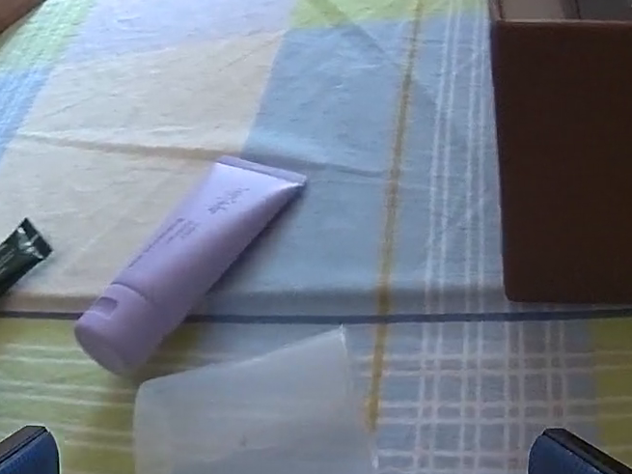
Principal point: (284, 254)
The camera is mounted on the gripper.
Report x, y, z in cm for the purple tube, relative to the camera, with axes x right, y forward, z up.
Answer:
(-2.2, 29.5, 2.7)
